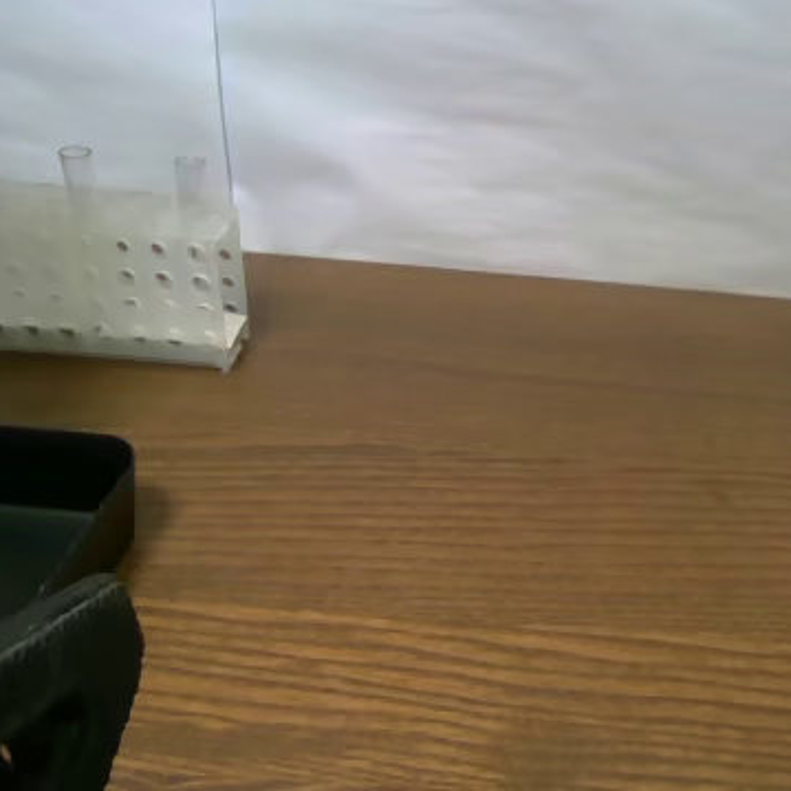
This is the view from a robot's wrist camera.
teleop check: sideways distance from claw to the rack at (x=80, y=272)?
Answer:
26.6 centimetres left
